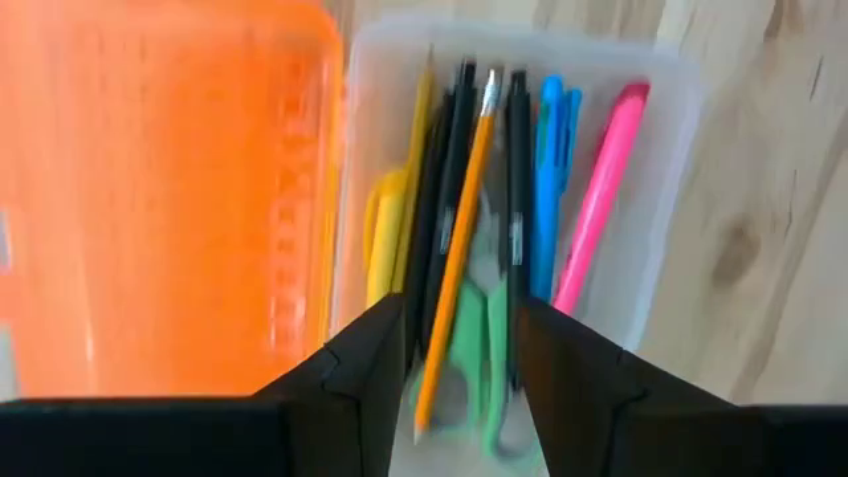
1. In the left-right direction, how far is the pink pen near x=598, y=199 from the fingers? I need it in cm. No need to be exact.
6 cm right
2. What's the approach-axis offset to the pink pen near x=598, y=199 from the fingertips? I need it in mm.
approximately 82 mm
